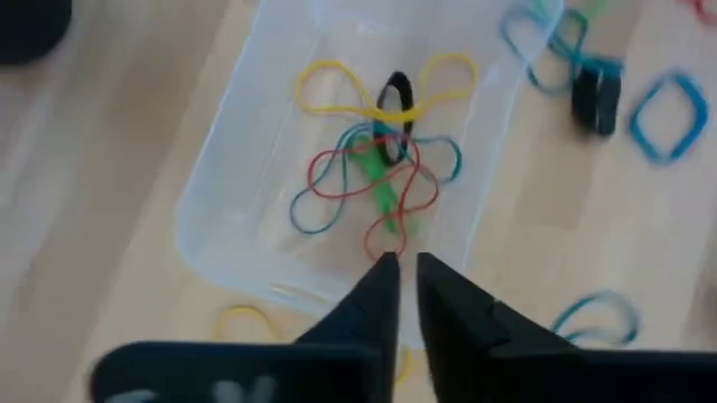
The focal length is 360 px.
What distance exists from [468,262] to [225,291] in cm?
16.4

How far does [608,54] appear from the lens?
26.7 cm

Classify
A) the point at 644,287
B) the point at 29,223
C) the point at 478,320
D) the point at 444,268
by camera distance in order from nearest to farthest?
the point at 478,320 < the point at 444,268 < the point at 29,223 < the point at 644,287

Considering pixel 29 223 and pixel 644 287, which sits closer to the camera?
pixel 29 223

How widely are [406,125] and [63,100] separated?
23.2 centimetres

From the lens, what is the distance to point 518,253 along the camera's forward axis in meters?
0.251

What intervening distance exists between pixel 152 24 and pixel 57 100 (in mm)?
82

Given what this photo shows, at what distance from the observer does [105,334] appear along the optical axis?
23.1cm

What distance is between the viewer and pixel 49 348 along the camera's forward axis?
22.9 cm

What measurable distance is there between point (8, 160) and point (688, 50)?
1.600 ft

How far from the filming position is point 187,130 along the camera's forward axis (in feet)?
0.803

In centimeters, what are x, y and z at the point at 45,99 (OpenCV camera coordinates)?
(-21.2, -7.2, 24.1)

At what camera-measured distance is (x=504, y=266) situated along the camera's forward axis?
0.250m

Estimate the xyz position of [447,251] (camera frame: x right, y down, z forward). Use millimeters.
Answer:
(59, 31, 248)

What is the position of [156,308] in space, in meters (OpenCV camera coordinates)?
(-0.134, 0.067, 0.234)

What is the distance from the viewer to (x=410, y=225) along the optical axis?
0.813 feet

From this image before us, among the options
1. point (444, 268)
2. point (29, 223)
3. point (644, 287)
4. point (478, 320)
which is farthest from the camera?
point (644, 287)

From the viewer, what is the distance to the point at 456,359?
0.067 metres

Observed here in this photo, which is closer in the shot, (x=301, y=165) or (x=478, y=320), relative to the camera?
(x=478, y=320)

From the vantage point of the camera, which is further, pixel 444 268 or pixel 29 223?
pixel 29 223

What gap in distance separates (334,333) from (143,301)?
0.225m

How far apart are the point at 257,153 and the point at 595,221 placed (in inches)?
9.52

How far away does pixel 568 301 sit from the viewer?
0.821 feet
